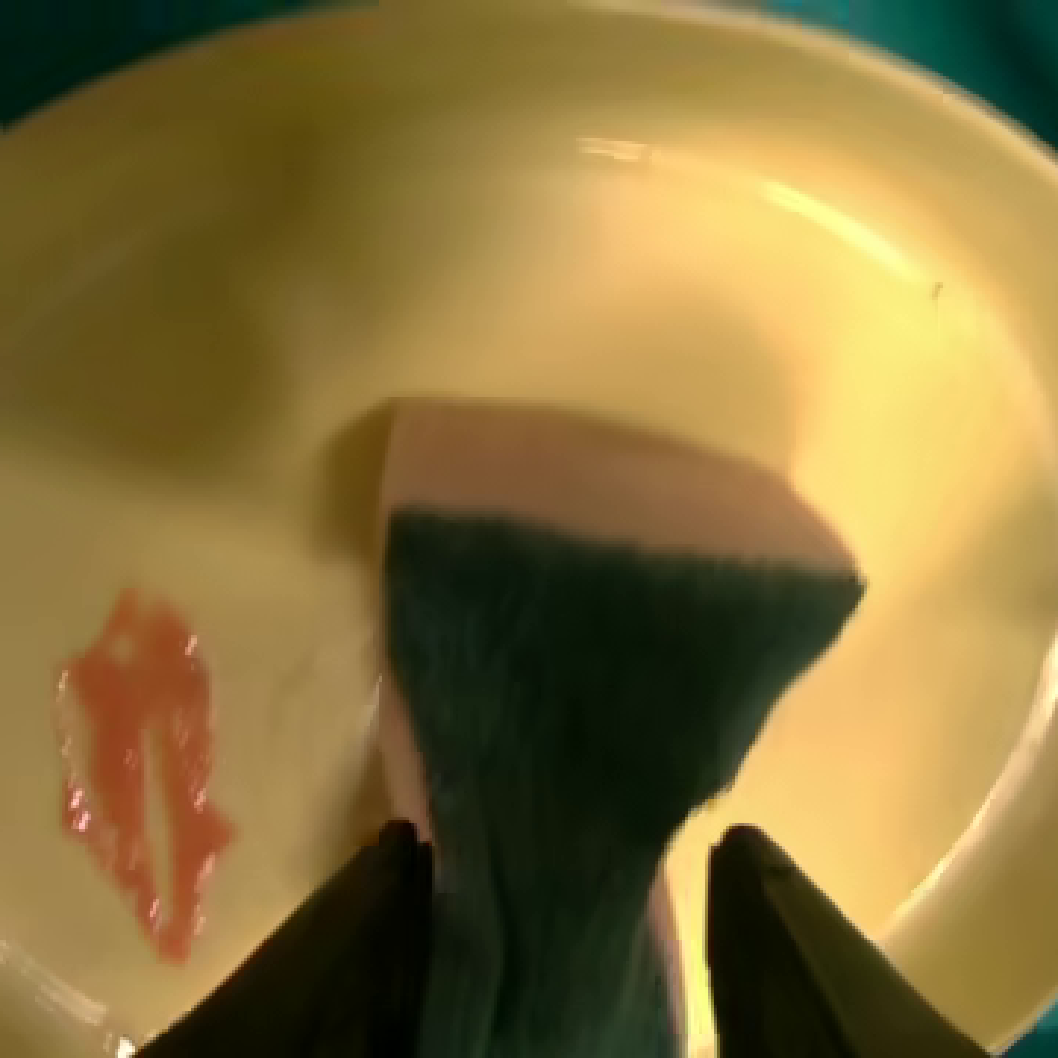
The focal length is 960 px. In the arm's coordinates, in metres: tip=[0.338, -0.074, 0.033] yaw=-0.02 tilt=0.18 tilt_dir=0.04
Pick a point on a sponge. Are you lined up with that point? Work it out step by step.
Sponge: at (568, 677)
Spot straight below the gripper: (558, 856)
Offset right in the image ≈ 0.002 m
Offset up in the image ≈ 0.018 m
Image right, in the arm's axes = (cos(yaw), sin(yaw)) = (cos(-0.02), sin(-0.02)) = (1.000, -0.020)
Image up, in the arm's axes = (-sin(yaw), cos(yaw)) = (0.020, 1.000)
Move = offset right * image right + offset up * image up = 0.002 * (1.000, -0.020) + 0.018 * (0.020, 1.000) = (0.002, 0.018) m
Target = tip + move = (0.338, -0.074) + (0.002, 0.018) = (0.340, -0.056) m
Length of the move = sqrt(0.002^2 + 0.018^2) = 0.018 m
Lined up (within 0.02 m)? 0.018 < 0.02, so yes
